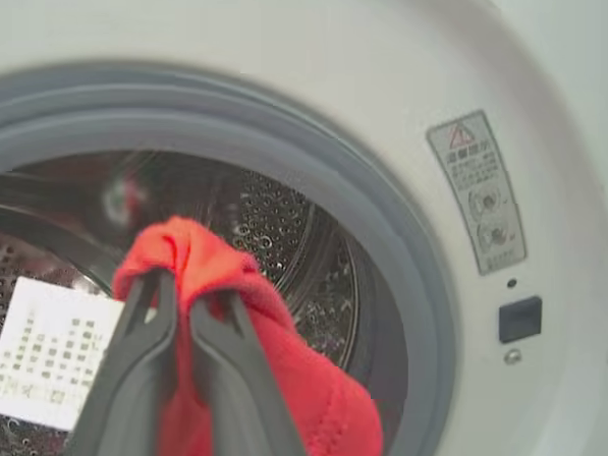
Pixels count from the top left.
1. Q: distance between the surface at (476, 407) and the surface at (387, 10)?
1. 43 mm
2. 181 mm
3. 21 mm
4. 88 mm
2.
2. How distant is the surface at (382, 171) from the surface at (406, 36)?
1. 114 mm
2. 48 mm
3. 74 mm
2.
3. Camera-to-surface at (382, 171) range?
1. 90 mm
2. 196 mm
3. 41 mm
2.
